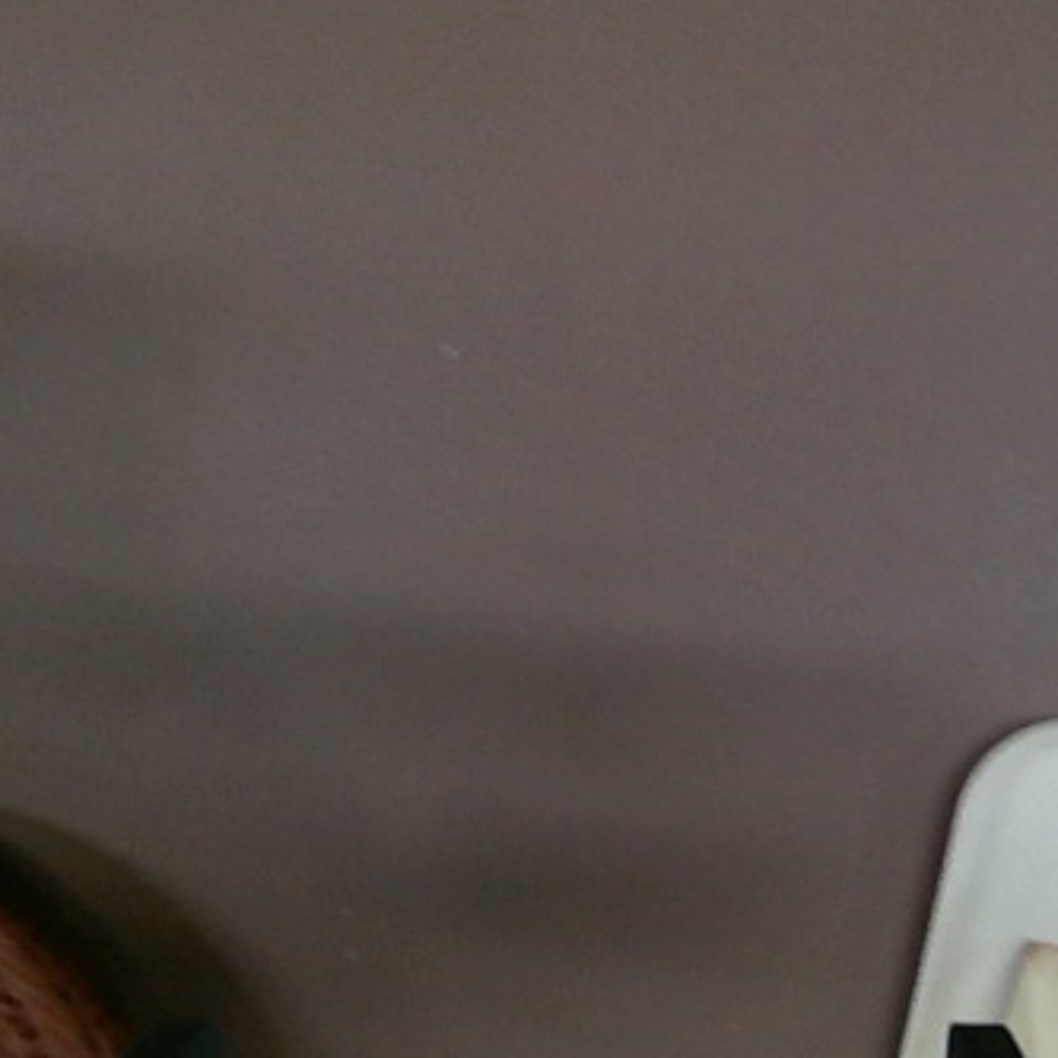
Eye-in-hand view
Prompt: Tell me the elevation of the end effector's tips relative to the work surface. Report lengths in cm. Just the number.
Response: 21.3

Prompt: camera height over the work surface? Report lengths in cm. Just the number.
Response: 36.9

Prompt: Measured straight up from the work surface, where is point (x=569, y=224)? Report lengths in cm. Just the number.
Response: 0.0

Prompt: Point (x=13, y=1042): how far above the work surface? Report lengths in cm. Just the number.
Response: 1.6

